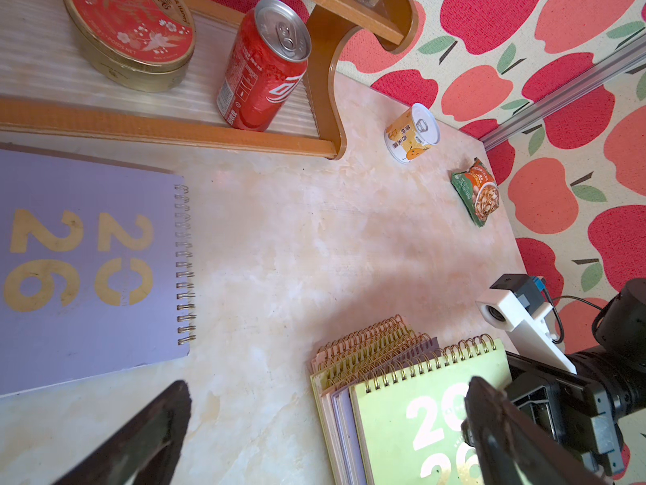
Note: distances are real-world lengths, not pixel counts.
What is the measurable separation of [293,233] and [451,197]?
0.39 meters

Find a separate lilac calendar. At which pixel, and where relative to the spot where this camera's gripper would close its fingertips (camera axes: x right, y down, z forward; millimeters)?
(58, 269), offset (-182, -31, 90)

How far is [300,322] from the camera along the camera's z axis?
0.953 feet

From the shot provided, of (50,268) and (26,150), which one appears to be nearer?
(50,268)

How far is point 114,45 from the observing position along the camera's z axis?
0.728 feet

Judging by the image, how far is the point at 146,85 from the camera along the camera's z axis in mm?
256

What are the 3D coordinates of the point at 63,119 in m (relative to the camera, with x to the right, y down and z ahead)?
(-0.196, -0.087, 0.203)

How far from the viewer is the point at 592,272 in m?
0.62

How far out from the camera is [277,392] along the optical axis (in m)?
0.26

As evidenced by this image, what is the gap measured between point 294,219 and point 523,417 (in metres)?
0.28

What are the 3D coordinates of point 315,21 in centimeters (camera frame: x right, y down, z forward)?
(-1.0, -28.5, 36.8)

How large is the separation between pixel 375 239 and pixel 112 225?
0.30 metres

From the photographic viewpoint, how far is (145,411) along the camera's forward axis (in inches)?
3.09

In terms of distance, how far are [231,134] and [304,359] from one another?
0.760 ft

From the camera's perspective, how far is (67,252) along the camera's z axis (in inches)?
7.54

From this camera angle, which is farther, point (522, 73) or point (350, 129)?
point (522, 73)

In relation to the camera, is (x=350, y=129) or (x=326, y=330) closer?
(x=326, y=330)

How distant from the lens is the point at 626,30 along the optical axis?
531 millimetres
